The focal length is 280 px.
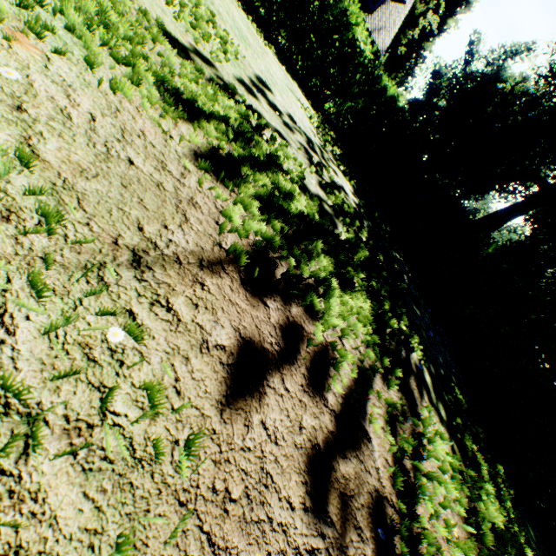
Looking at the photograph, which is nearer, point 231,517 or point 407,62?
point 231,517

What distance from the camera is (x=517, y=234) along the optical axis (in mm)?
43969

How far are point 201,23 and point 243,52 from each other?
1311 mm

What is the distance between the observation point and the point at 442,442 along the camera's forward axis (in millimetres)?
2955

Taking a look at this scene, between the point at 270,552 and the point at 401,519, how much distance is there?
1.28 m

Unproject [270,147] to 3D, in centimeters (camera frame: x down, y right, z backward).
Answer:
(-156, -9, -333)

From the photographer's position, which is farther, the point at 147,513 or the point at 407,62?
the point at 407,62

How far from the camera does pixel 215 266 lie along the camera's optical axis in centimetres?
168

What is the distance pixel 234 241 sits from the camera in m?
1.95

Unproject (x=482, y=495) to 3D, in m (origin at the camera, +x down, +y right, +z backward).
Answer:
(2.42, 2.28, -3.09)

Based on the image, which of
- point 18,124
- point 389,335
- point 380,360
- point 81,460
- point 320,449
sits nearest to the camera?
point 81,460

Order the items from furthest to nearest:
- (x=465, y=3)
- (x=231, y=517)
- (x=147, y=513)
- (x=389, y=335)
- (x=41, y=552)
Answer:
(x=465, y=3) > (x=389, y=335) > (x=231, y=517) > (x=147, y=513) > (x=41, y=552)

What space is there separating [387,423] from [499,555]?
5.81ft

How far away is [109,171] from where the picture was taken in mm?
1386

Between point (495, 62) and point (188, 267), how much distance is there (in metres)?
71.6

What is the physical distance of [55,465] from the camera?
729 millimetres

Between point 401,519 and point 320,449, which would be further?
point 401,519

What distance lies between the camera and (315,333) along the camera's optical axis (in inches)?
86.3

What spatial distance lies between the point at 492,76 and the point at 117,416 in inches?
2613

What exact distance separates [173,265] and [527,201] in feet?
98.9

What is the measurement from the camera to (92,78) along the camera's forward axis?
1.63 meters

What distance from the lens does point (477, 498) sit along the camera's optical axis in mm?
2834

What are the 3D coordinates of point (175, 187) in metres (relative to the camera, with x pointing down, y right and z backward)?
(-0.57, -0.64, -1.75)
